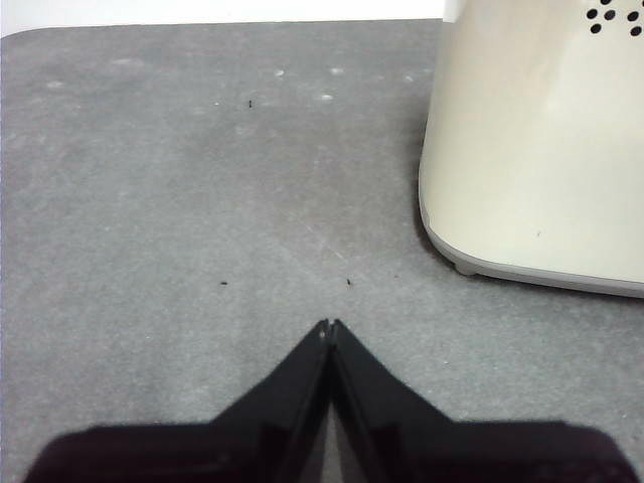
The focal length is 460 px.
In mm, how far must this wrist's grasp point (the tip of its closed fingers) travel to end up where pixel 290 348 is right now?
100

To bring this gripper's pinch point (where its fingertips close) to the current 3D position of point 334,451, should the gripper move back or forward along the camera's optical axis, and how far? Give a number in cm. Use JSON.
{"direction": "forward", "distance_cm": 5.8}

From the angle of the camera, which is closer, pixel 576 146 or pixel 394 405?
pixel 394 405

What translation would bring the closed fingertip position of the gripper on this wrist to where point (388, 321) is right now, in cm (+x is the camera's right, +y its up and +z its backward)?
(3.1, -1.5, -10.8)

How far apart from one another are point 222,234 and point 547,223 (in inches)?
7.43

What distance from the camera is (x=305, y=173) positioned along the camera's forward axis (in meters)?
0.350

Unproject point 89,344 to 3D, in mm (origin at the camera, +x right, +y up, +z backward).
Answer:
(-120, -51, -230)

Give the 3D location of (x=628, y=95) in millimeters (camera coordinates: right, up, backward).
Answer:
(113, 56, -173)

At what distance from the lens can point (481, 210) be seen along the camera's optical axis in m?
0.226

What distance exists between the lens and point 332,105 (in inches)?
17.48

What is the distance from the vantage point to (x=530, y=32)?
17.1 centimetres

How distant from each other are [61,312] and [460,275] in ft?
0.725

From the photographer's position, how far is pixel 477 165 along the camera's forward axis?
21.5 cm

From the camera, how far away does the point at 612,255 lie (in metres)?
0.221

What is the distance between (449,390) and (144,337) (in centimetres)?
15.2

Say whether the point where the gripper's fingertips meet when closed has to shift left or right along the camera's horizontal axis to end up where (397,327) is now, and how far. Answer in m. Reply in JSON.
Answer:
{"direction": "right", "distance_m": 0.036}

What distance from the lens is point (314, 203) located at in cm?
32.0

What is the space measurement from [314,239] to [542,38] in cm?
16.7

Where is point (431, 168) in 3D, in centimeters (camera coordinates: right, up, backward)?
(5.7, 4.1, -25.6)

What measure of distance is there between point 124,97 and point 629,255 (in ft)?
1.468

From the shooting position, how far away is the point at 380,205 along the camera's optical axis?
0.319 meters

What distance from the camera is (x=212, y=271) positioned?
27.0 cm

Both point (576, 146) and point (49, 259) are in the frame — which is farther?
point (49, 259)

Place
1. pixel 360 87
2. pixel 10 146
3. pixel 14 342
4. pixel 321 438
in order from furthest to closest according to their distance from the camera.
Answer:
pixel 360 87 > pixel 10 146 > pixel 14 342 > pixel 321 438

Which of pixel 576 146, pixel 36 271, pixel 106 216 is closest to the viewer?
pixel 576 146

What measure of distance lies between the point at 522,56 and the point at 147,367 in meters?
0.213

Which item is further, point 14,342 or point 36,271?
point 36,271
